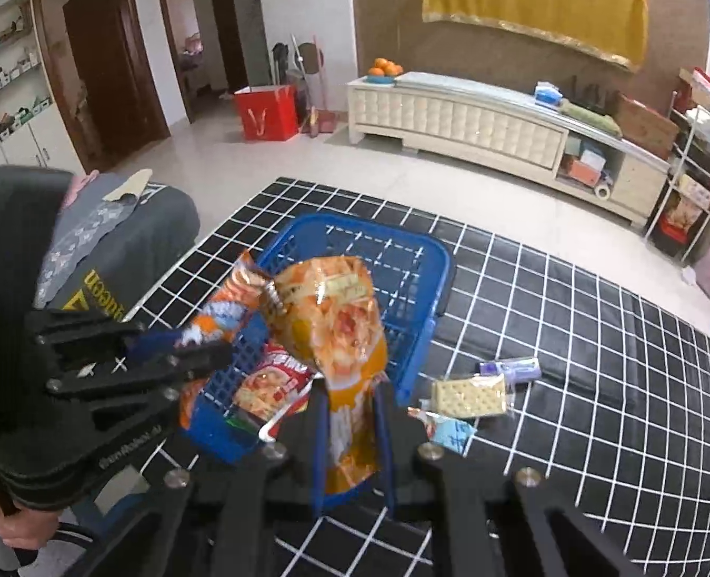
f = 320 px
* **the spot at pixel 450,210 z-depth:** 1289 millimeters
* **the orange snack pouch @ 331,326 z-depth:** 123 millimeters
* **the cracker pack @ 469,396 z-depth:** 306 millimeters
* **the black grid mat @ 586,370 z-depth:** 330 millimeters
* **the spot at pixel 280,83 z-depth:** 1816 millimeters
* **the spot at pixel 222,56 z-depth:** 2384 millimeters
